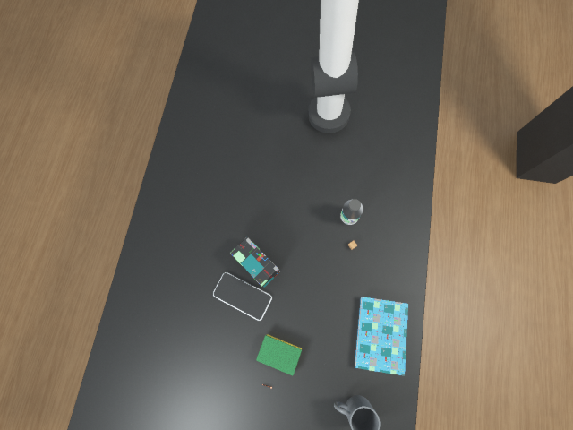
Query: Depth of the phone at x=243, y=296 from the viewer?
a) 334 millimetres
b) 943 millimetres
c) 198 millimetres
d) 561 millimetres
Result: b
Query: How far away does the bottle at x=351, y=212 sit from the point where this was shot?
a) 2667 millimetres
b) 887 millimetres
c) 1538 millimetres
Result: b
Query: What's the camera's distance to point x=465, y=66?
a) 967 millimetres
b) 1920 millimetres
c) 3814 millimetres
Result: b
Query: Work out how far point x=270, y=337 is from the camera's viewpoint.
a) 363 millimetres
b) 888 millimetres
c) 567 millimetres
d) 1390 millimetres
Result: b
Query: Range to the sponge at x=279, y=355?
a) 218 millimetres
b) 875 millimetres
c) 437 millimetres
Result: b
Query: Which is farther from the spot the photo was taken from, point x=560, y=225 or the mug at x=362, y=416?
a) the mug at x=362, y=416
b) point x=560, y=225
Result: b
